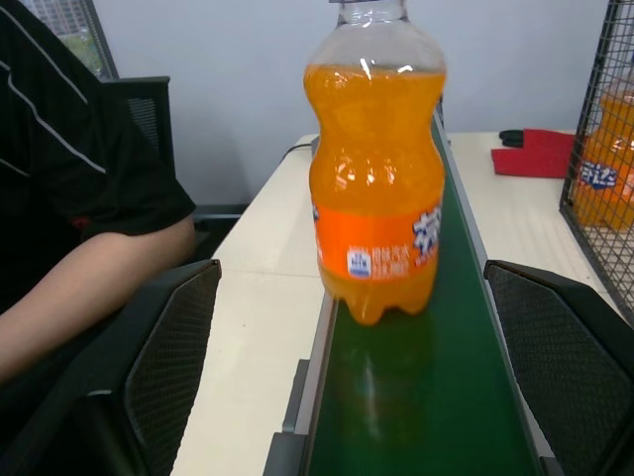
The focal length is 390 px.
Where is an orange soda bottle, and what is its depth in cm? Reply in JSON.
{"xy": [374, 74], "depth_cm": 14.4}
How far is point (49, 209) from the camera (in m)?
0.474
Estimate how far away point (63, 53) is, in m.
0.425
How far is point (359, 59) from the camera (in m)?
0.146
